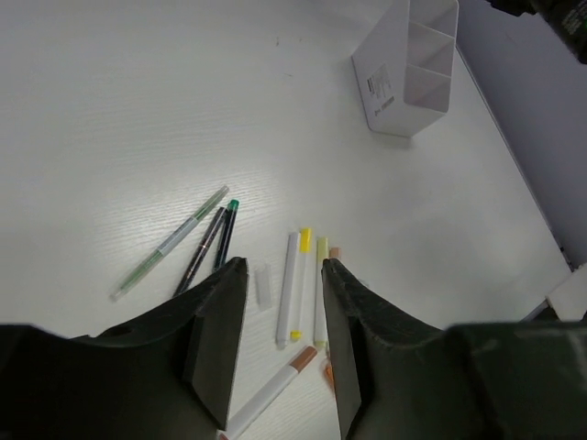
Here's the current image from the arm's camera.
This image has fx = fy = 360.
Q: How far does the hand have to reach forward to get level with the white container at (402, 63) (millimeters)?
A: 375 millimeters
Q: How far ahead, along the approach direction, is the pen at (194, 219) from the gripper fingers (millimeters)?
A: 145 millimeters
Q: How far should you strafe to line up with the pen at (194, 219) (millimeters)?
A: 93 millimeters left
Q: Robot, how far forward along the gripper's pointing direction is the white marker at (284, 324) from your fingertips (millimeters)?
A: 69 millimeters
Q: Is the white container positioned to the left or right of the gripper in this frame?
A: right
